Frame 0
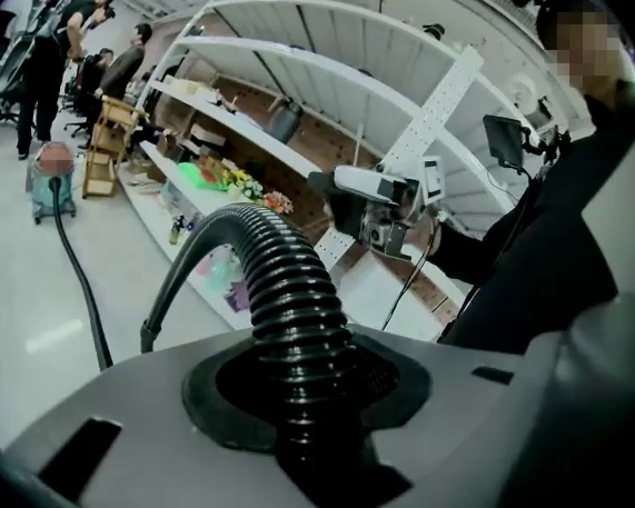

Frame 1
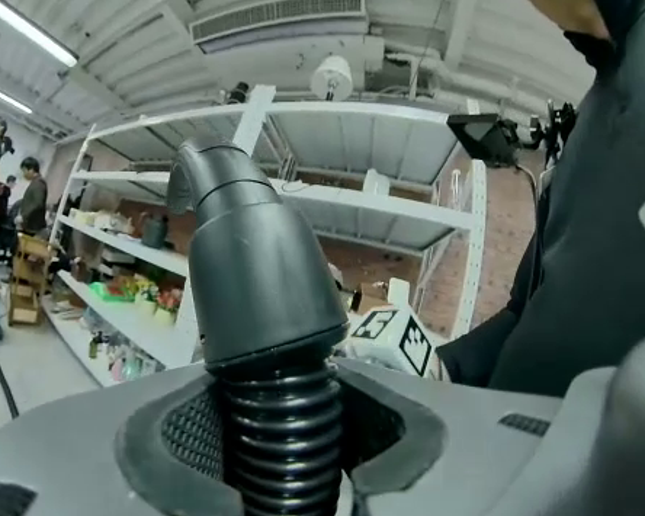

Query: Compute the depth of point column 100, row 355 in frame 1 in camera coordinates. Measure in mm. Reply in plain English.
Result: That's 964 millimeters.
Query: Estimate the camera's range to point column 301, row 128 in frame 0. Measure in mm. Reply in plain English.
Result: Approximately 1138 millimeters.
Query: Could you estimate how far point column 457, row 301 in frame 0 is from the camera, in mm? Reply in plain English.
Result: Point column 457, row 301 in frame 0 sits about 604 millimeters away.
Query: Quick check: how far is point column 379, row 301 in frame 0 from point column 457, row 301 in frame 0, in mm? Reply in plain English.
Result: 344 millimeters
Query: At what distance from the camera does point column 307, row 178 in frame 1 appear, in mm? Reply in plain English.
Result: The depth is 1541 millimeters.
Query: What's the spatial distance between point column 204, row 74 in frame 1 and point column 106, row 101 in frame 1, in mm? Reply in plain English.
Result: They're about 1934 millimeters apart.
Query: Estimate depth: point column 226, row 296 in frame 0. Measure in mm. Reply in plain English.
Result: About 935 millimeters.
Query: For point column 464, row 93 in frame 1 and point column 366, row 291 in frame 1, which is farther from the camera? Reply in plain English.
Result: The farther one is point column 464, row 93 in frame 1.
